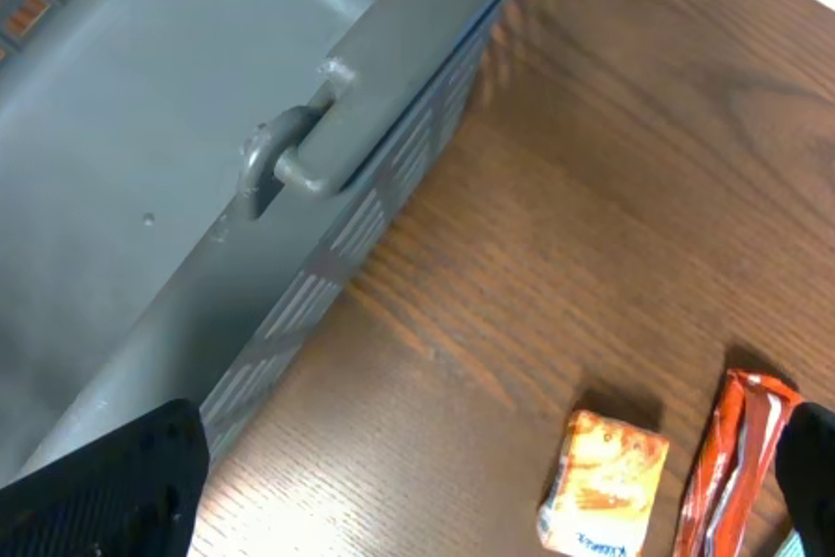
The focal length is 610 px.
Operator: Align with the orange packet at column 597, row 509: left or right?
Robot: right
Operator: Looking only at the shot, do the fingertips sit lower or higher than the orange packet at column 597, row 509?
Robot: higher
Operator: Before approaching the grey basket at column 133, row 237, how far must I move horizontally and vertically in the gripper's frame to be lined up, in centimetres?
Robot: left: 18.8, then down: 7.6
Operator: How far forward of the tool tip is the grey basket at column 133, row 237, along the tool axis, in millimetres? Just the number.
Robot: 212
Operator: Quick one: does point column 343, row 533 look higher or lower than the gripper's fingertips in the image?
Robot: lower
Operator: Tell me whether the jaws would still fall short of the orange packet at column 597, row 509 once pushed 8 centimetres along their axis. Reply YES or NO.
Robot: YES
